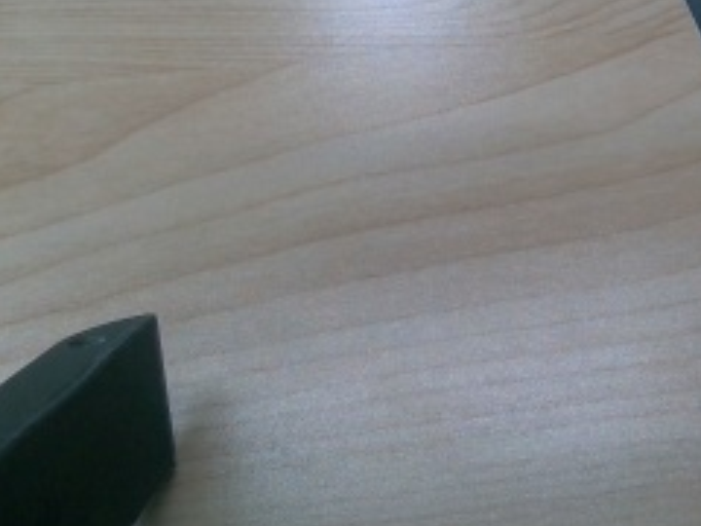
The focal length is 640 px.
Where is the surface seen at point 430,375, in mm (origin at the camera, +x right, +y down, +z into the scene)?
(13, 18, 101)

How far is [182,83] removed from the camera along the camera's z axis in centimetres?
13.9

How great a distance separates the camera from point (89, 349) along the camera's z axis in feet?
0.250

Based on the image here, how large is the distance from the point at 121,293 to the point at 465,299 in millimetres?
59

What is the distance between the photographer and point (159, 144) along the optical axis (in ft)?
0.429

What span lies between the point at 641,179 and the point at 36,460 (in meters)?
0.106

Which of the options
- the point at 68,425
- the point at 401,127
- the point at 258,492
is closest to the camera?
the point at 68,425

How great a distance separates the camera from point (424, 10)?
14.4 centimetres

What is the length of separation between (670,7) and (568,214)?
0.064m

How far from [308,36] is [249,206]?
4.5cm

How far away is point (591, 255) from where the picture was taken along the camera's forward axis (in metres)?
0.109

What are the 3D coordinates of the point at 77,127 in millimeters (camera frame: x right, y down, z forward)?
(-54, -27, 135)

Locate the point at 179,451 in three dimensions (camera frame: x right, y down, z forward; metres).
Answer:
(-0.026, 0.029, 0.099)

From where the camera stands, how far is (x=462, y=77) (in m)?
0.133

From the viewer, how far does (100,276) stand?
0.117m

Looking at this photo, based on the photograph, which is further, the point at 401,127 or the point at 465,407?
the point at 401,127

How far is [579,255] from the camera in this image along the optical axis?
0.359 feet

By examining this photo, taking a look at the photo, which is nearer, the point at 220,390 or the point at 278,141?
the point at 220,390

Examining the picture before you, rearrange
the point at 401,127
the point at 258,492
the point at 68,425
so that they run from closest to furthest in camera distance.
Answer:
the point at 68,425, the point at 258,492, the point at 401,127

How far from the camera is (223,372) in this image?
0.105 metres

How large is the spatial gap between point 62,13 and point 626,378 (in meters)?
0.143

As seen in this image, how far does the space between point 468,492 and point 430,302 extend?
32mm
